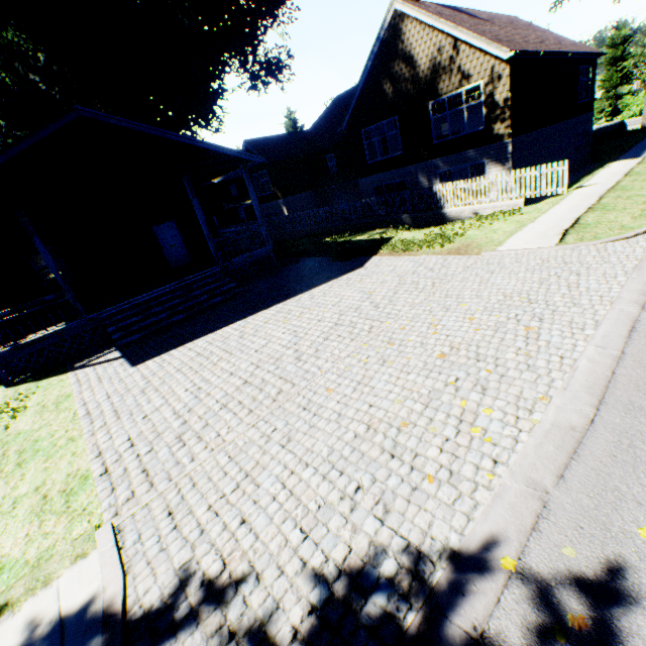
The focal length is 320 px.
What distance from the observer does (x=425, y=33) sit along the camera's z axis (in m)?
16.4

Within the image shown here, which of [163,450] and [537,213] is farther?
[537,213]

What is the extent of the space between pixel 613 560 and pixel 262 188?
122 ft

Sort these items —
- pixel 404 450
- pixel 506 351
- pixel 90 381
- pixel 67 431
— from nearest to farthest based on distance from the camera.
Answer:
1. pixel 404 450
2. pixel 506 351
3. pixel 67 431
4. pixel 90 381

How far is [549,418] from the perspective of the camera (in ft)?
11.9

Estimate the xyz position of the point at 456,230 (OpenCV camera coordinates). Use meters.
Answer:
(5.22, -3.61, 12.61)

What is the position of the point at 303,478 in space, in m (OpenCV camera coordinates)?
(-0.23, 1.79, 3.71)

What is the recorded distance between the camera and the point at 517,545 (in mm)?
2617

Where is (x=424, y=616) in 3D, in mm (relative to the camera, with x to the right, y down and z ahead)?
(745, 2153, 2371)

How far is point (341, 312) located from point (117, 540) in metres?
5.93

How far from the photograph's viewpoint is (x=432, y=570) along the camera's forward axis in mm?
2611

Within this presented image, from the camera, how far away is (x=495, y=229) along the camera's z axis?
1130 centimetres

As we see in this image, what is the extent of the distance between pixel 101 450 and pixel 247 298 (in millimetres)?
6980

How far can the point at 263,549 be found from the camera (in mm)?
3094

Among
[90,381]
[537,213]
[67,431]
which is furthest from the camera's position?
[537,213]

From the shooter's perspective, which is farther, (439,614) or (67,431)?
(67,431)

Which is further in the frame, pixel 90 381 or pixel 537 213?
pixel 537 213

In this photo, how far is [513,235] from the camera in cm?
980

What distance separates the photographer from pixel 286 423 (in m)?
4.76

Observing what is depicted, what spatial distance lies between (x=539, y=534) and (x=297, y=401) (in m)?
3.40

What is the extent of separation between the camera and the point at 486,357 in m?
4.83

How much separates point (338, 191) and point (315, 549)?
32639 millimetres

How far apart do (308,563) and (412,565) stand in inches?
35.7
